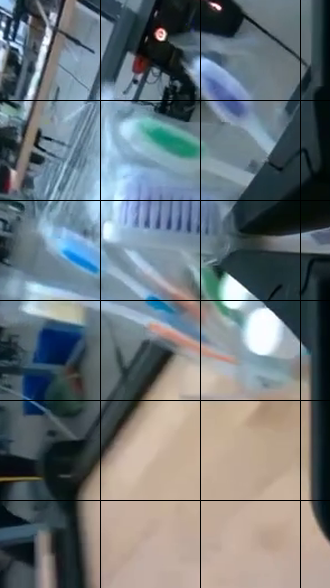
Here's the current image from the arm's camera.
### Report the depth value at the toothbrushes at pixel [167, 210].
11.0 centimetres.

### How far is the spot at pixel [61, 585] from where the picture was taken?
48.8 centimetres.

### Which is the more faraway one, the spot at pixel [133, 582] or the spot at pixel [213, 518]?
The spot at pixel [133, 582].

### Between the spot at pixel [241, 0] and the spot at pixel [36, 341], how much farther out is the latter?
128.1 centimetres.

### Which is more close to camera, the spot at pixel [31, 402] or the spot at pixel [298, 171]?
The spot at pixel [298, 171].

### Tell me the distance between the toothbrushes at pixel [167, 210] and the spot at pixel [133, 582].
42.3 centimetres.

